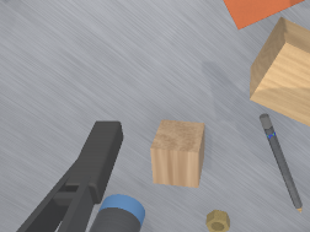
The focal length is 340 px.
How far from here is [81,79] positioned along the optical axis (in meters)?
0.27

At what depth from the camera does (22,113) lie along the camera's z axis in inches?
11.96

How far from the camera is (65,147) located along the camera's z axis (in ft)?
1.04

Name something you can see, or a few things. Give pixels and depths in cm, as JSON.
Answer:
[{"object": "pencil", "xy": [281, 160], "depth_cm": 25.8}, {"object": "block", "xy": [297, 73], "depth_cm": 17.7}, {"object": "nut", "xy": [218, 226], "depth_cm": 32.3}]

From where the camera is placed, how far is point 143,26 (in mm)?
229

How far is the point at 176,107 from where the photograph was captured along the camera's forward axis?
26.2 cm

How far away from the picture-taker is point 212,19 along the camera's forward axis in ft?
0.70

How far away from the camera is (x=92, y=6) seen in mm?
230

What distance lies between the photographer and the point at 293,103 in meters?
0.19

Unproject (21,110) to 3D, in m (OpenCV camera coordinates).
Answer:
(-0.108, -0.006, 0.302)
